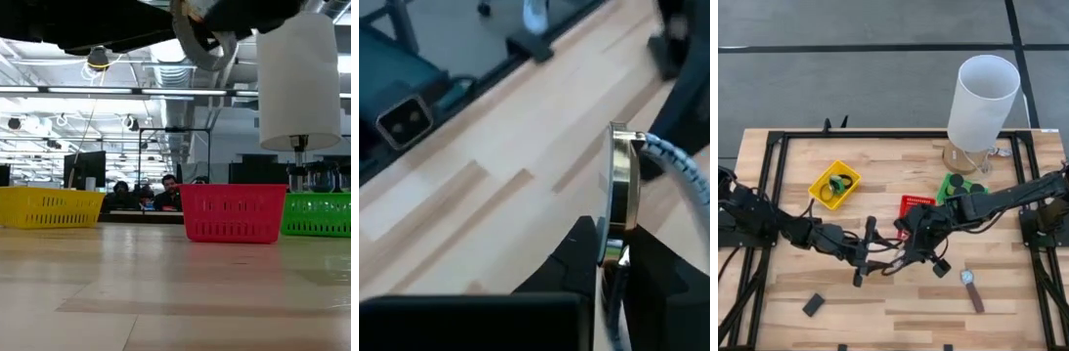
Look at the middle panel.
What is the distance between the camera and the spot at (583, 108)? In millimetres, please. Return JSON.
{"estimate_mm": 336}
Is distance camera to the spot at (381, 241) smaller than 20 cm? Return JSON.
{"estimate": false}
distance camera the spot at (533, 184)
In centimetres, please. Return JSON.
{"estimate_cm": 29.9}
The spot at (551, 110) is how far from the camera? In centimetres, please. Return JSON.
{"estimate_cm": 33.7}
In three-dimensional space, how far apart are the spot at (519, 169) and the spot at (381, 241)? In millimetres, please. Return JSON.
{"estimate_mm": 132}
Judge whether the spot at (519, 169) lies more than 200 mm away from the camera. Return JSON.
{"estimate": true}
